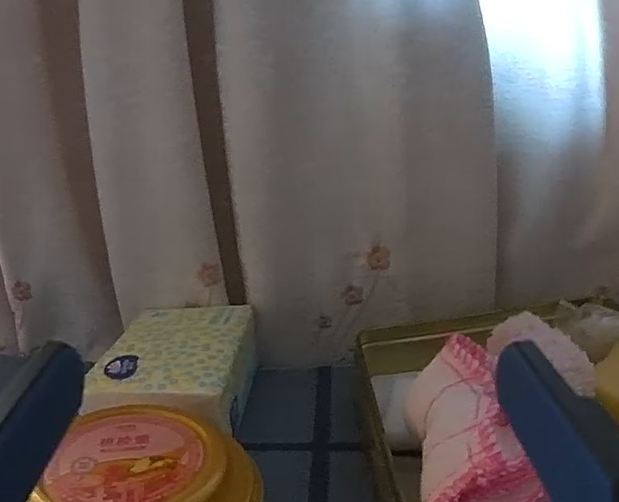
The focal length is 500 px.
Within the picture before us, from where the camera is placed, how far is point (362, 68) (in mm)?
311

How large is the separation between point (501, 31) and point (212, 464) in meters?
0.33

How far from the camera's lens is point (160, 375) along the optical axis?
0.898 ft

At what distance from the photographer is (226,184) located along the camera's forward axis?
35.7cm

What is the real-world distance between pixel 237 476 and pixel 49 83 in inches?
12.09

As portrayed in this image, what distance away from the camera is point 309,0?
0.980 feet

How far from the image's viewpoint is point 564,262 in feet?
1.18

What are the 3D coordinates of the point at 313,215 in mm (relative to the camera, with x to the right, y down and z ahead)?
(3, -25, 354)

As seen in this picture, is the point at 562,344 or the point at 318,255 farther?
the point at 318,255

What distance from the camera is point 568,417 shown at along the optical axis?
0.258 ft

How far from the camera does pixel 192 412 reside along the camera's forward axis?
26.1 cm

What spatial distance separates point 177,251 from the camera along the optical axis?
36.7 centimetres

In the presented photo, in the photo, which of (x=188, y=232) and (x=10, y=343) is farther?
(x=10, y=343)

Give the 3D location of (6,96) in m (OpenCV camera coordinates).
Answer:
(-0.224, -0.110, 0.306)

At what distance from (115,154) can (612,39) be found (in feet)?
1.25

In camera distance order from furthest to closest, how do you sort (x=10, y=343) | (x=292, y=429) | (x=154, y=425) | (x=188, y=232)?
(x=10, y=343)
(x=188, y=232)
(x=292, y=429)
(x=154, y=425)

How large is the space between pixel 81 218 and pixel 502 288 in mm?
335

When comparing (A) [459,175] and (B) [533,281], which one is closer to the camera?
(A) [459,175]

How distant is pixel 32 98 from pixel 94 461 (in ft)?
0.87

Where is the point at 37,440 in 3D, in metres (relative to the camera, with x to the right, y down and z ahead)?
(-0.053, 0.039, 0.083)

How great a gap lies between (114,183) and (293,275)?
0.15m

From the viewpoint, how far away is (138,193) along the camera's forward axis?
1.147ft

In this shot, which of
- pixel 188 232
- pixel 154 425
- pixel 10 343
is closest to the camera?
pixel 154 425
